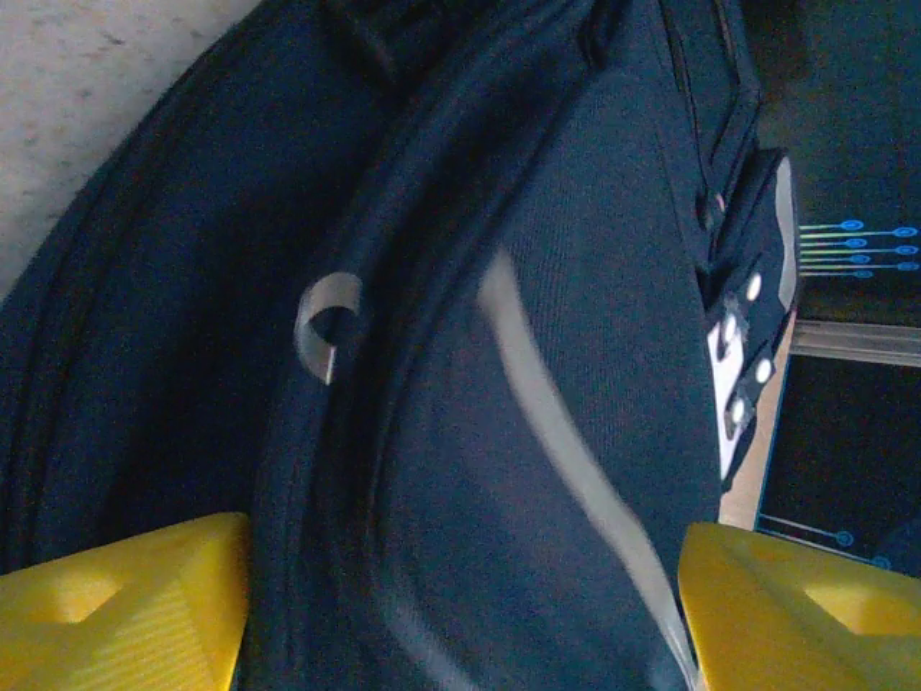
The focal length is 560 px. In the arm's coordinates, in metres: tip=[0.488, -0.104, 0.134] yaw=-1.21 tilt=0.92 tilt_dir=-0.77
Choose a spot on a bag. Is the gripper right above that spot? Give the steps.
Bag: at (510, 215)
Spot straight below the gripper: (430, 534)
Error right in the picture ≈ 0.026 m
Error up in the picture ≈ 0.057 m
Picture right, in the arm's axes = (cos(yaw), sin(yaw)) = (cos(-1.21), sin(-1.21)) = (0.353, -0.936)
Picture up, in the arm's axes = (-sin(yaw), cos(yaw)) = (0.936, 0.353)
Move = error right * picture right + error up * picture up = 0.026 * (0.353, -0.936) + 0.057 * (0.936, 0.353) = (0.063, -0.004) m
Target = tip + move = (0.488, -0.104) + (0.063, -0.004) = (0.551, -0.108) m
Distance to move = sqrt(0.063^2 + (-0.004)^2) = 0.063 m
Lined up (within 0.02 m)? 0.063 >= 0.02, so no
